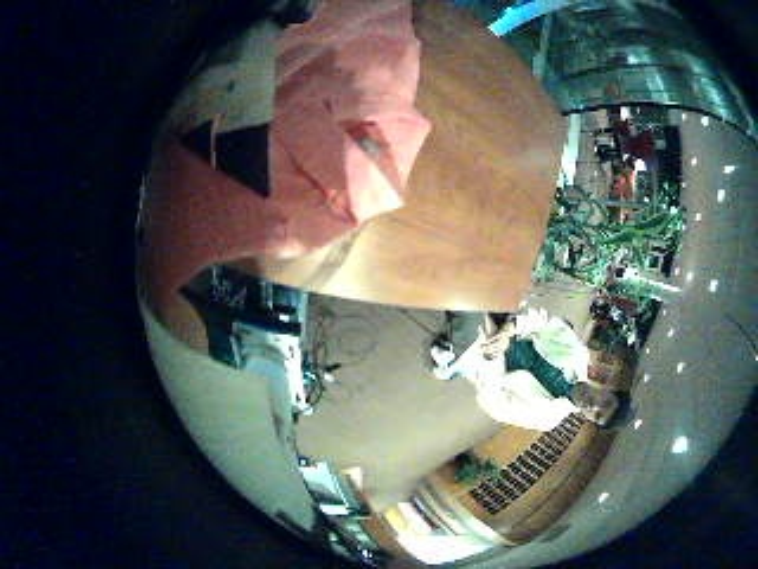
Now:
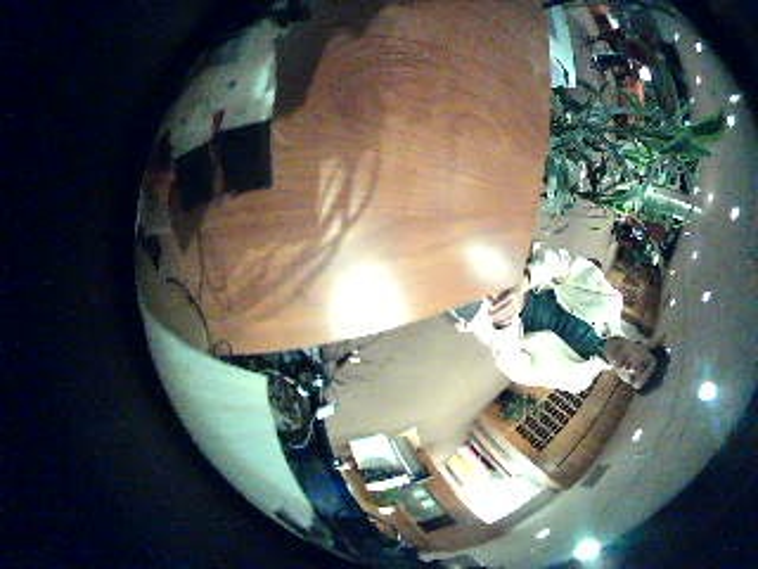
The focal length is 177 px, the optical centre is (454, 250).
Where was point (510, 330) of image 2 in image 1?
[496, 363]
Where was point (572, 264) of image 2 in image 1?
[548, 321]
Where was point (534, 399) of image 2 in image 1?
[493, 465]
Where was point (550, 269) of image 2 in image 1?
[531, 324]
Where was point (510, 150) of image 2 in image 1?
[526, 236]
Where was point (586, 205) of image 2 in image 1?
[565, 279]
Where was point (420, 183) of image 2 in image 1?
[492, 243]
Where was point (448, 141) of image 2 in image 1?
[506, 228]
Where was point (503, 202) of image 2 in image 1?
[518, 260]
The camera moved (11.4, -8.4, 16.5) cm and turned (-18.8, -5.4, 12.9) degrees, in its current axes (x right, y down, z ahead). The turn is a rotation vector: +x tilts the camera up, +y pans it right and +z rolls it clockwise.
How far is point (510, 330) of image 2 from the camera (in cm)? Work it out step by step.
Match in image 1: (496, 363)
Lens distortion: too large to triangulate
Depth ≈ 52.8 cm
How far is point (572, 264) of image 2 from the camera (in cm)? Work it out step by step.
Match in image 1: (548, 321)
Lens distortion: too large to triangulate
Depth ≈ 65.9 cm
